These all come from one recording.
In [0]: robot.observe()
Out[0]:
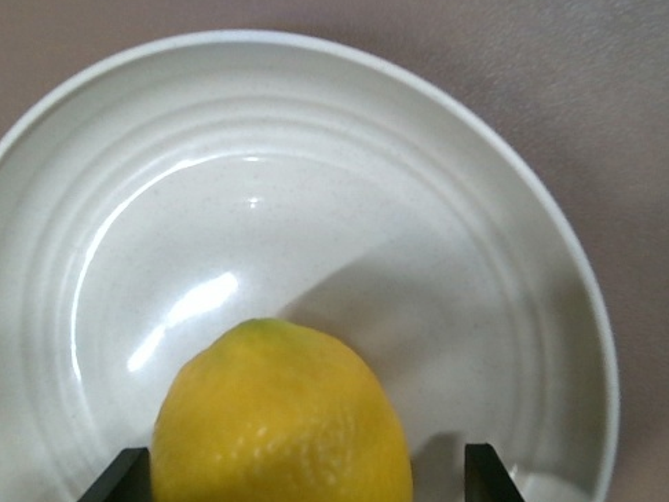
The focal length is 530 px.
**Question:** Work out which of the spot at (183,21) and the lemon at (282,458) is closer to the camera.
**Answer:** the lemon at (282,458)

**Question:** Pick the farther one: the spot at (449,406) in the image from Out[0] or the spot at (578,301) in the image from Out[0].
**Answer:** the spot at (449,406) in the image from Out[0]

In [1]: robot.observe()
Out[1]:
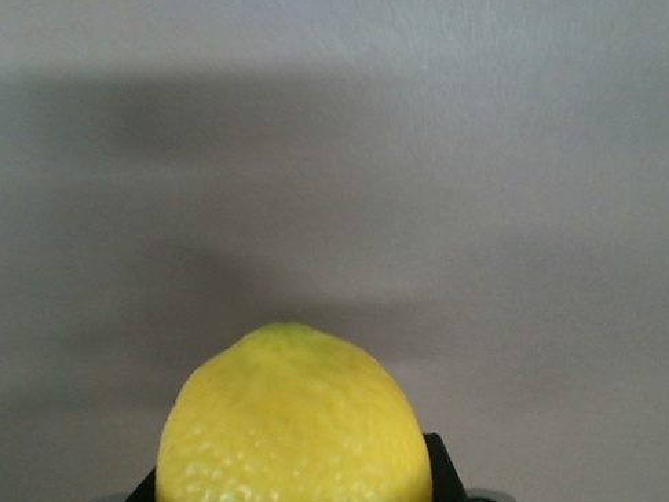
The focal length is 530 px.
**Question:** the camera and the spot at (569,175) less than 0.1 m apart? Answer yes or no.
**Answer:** no

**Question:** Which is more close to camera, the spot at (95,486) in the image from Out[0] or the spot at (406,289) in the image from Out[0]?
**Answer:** the spot at (95,486) in the image from Out[0]

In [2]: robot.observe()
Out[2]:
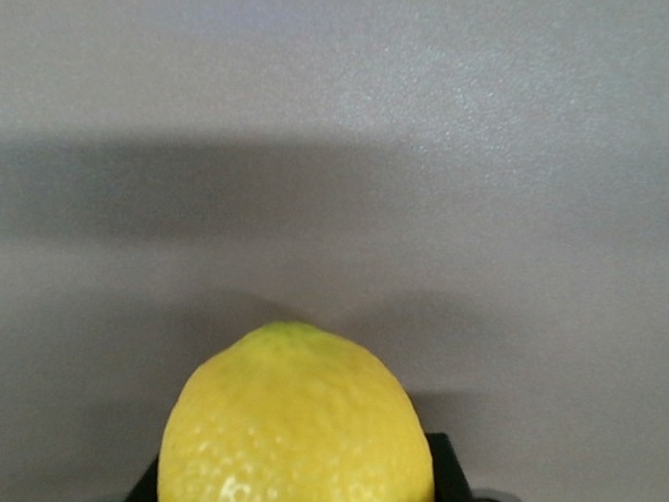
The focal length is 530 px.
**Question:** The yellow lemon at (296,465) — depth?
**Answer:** 0.097 m

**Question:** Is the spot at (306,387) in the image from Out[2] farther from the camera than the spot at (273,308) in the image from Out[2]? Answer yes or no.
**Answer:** no

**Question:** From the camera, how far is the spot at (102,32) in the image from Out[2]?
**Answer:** 0.137 m

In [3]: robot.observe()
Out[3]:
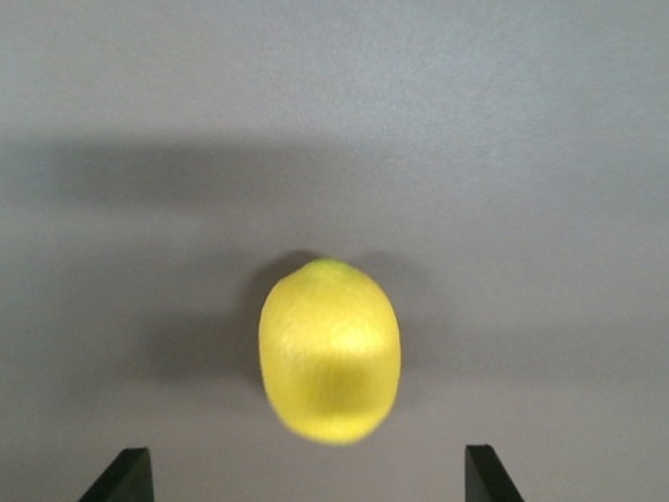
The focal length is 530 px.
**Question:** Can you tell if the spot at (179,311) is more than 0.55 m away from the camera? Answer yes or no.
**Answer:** no

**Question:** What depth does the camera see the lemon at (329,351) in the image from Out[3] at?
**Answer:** 0.196 m

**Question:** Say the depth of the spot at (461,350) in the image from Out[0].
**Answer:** 0.149 m

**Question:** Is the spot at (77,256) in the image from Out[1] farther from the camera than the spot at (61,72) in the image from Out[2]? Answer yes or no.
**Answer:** yes

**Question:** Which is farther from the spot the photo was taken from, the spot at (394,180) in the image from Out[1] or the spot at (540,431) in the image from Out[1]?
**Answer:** the spot at (540,431) in the image from Out[1]

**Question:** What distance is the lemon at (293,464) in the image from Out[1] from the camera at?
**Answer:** 0.100 m

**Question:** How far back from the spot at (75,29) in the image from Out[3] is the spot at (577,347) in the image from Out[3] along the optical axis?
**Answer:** 0.033 m

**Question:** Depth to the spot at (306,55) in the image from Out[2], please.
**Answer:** 0.138 m

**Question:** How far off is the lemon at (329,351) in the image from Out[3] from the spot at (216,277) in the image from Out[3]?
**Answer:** 0.072 m

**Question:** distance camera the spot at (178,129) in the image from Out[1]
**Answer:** 0.207 m

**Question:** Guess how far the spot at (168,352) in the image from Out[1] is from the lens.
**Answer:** 0.236 m

